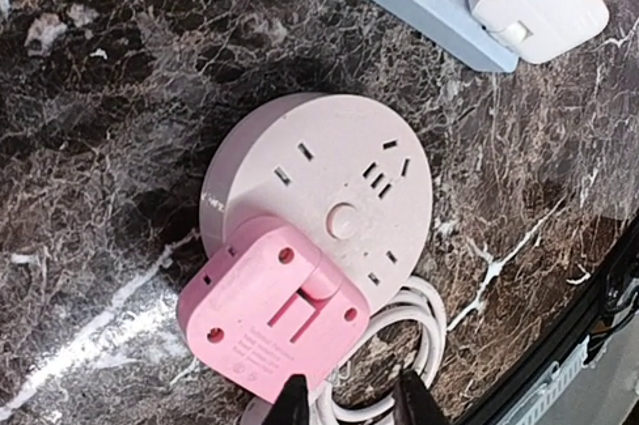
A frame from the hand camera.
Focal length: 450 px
**Question:** If one person said the square pink plug is left of the white adapter and another said the white adapter is left of the square pink plug, which claim would be wrong, the first claim or the second claim?
**Answer:** The second claim.

**Question:** Were the photo reflected across its horizontal midline, where would the white adapter end up, left or right?
**Answer:** Right.

**Question:** If the robot collected items in top-down order as shown in the photo, which of the round pale-pink socket or the white adapter would be collected earlier?
**Answer:** The white adapter.

**Question:** If the picture loses rows of pixels from its bottom, does the white adapter outlast the round pale-pink socket?
**Answer:** Yes.

